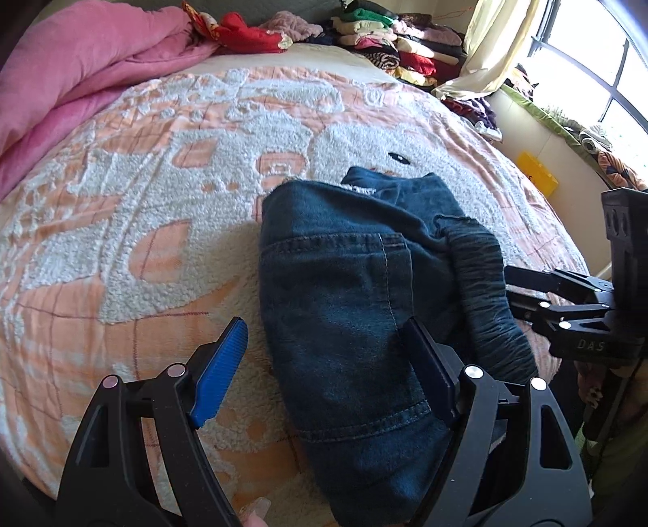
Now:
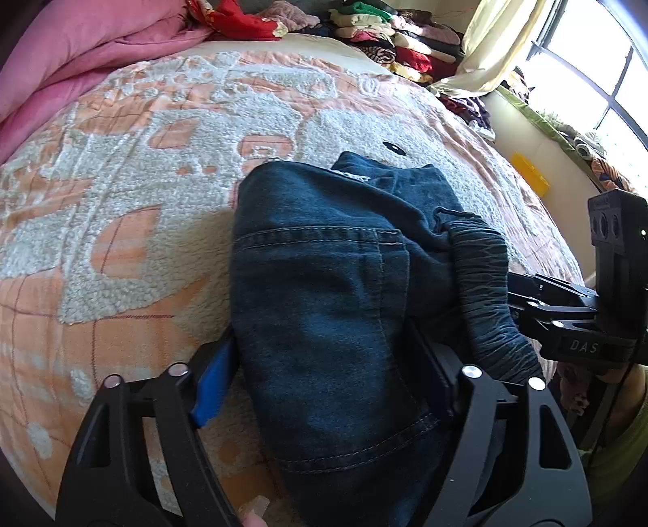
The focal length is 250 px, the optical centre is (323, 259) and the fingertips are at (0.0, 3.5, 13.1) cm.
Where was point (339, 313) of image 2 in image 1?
[352, 305]
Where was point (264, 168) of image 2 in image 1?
[285, 186]
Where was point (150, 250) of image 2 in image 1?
[185, 258]
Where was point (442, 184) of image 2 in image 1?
[443, 190]
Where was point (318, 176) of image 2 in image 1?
[331, 192]
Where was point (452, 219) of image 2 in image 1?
[451, 224]
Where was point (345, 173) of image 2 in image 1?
[353, 187]
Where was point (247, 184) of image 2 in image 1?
[270, 201]
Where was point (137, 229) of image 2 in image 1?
[171, 241]
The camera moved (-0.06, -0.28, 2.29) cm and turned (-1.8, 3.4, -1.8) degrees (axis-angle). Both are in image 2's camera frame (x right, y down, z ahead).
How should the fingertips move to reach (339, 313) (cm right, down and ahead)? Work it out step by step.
Match in image 1: (352, 305)
Lens distortion: small
With the camera's turn undone = (352, 305) rotated by (1.8, -3.4, 1.8) degrees = (336, 297)
Disparity in y = 297 - 313 = -16 px
Pixels from centre = 297 - 259 = 38 px
Depth = (focal length * move down - pixels from centre * move ahead) / disparity = (250 * (-0.28) - 38 * 2.29) / (-16) = (-70 - 87.02) / (-16) = -157.02 / (-16) = 9.8 cm
Right of the camera = (x - centre x) * depth / focal length = (339 - 323) * 9.8 / 250 = 0.6 cm
Down from the camera = (y - centre y) * depth / focal length = (313 - 259) * 9.8 / 250 = 2.1 cm
From the fingertips = (right, down, depth) - fingertips = (0.6, 2.1, 9.8) - (0.0, 3.5, 13.1) = (0.6, -1.4, -3.3) cm
Would closing now pinch that exact spot? no
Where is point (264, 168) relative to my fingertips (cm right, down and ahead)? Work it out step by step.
Match in image 1: (285, 186)
Lens distortion: small
With the camera's turn undone = (285, 186) rotated by (1.8, -3.4, 1.8) degrees = (272, 175)
Disparity in x = 272 - 264 = 8 px, too small to triangulate
Depth ≈ 11.2 cm
Right of the camera ≈ -2.8 cm
Down from the camera ≈ -4.4 cm
From the fingertips = (right, down, depth) - fingertips = (-2.8, -4.4, 11.2) - (0.0, 3.5, 13.1) = (-2.8, -7.9, -1.9) cm
Would closing now pinch that exact spot? no
